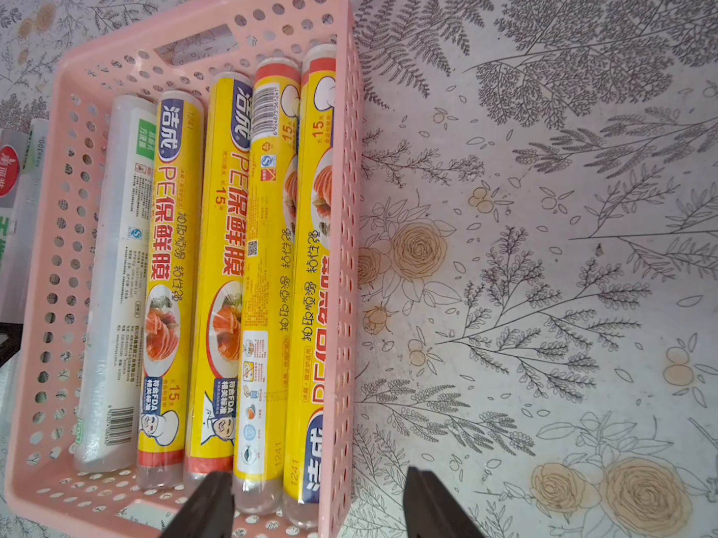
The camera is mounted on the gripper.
Would moving the gripper 0.15 m in its pointing direction leave it still before the basket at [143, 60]? Return JSON. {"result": true}
Up or down in my own frame, to aim at the basket? Return JSON. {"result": "up"}
does the tool need to go right to center on the basket
Return JSON. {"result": false}
